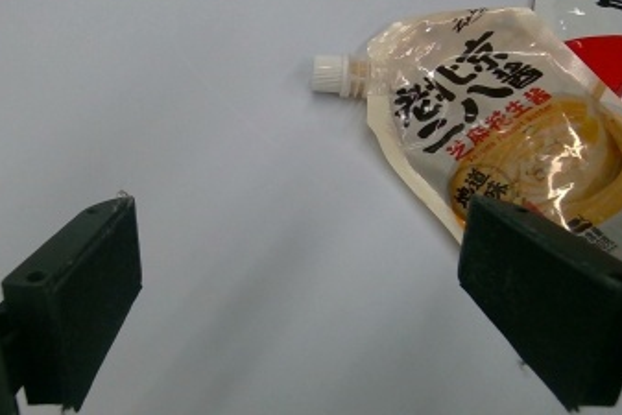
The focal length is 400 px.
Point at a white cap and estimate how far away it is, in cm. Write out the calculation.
Location: (331, 65)
Edge pixels: (312, 76), (347, 76)
Apparent size = 347 − 312 = 35 px
Actual size ≈ 1.7 cm
Distance from the camera = focal length × actual size ÷ apparent size = 400 × 1.7 ÷ 35 = 19.4 cm
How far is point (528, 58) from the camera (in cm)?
17.8
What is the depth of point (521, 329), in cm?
7.9
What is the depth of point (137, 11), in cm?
23.5
